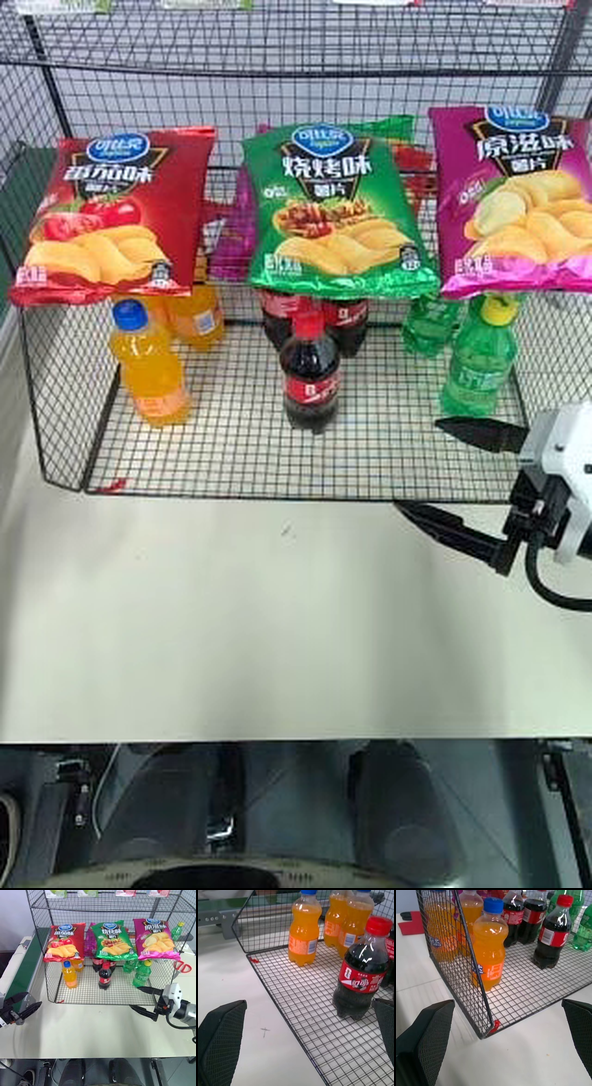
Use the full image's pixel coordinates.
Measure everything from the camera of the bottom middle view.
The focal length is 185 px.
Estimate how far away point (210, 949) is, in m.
0.44
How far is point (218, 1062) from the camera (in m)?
0.07
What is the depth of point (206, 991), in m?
0.33
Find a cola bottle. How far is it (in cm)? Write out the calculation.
Position in the image: (362, 974)
Opposite edges: (349, 1016), (380, 917)
Apparent size = √((380 - 349)² + (1016 - 917)²) = 104 px
Physical size ≈ 14.6 cm
Depth = focal length × physical size / apparent size = 185 × 14.6 / 104 = 26.0 cm
